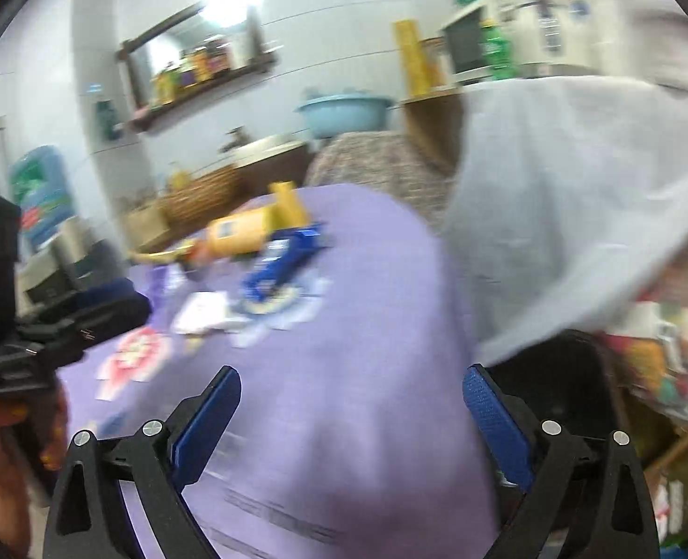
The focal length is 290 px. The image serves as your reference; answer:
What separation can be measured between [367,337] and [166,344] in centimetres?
24.7

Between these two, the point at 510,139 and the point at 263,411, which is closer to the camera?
the point at 263,411

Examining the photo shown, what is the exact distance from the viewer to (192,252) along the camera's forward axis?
0.427m

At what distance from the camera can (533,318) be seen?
317 millimetres

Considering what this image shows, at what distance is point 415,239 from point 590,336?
1.000 feet

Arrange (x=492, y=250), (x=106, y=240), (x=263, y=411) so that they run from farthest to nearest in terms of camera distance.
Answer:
1. (x=106, y=240)
2. (x=492, y=250)
3. (x=263, y=411)

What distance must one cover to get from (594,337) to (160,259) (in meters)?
0.662

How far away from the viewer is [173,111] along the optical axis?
1039 mm

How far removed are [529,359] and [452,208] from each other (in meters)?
0.490

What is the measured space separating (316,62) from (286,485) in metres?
1.410

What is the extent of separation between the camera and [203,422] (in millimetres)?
76

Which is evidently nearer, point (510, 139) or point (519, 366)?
point (519, 366)

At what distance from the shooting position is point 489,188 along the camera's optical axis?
0.579m

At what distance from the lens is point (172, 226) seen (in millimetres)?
1094

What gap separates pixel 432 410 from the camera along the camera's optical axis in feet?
0.577

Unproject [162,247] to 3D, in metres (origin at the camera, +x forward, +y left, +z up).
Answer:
(0.889, 0.656, 0.119)

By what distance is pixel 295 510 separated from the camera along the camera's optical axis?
0.120 metres

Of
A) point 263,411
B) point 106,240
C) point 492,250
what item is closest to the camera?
point 263,411

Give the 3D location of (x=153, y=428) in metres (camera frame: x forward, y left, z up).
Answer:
(0.063, 0.057, -0.044)

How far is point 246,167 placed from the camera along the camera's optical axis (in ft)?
2.667

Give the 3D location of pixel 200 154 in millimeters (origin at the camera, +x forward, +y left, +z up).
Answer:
(1174, 692, 605)

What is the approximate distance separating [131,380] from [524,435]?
36.2 cm

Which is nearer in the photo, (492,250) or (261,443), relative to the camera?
(261,443)
